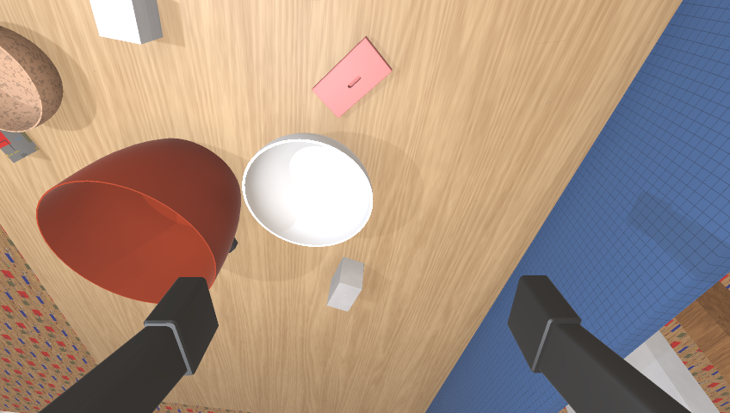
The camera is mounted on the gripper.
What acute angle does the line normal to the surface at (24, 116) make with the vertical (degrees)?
71
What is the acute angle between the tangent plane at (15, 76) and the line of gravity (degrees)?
90
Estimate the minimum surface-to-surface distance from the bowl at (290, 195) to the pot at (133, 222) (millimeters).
23
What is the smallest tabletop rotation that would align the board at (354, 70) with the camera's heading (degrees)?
44
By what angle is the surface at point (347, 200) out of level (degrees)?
47
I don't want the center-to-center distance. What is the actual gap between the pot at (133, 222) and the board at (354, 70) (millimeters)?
151
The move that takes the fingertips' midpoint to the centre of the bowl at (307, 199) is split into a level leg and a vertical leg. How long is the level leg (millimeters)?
152
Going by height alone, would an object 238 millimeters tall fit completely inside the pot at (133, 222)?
no
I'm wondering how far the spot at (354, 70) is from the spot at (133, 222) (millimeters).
363
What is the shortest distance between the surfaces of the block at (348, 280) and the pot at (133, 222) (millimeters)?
160
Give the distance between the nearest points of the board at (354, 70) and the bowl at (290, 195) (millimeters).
26
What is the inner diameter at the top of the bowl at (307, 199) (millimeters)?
143
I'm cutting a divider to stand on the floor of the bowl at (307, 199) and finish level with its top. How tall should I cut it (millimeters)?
61
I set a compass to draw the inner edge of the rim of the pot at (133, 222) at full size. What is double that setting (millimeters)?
177
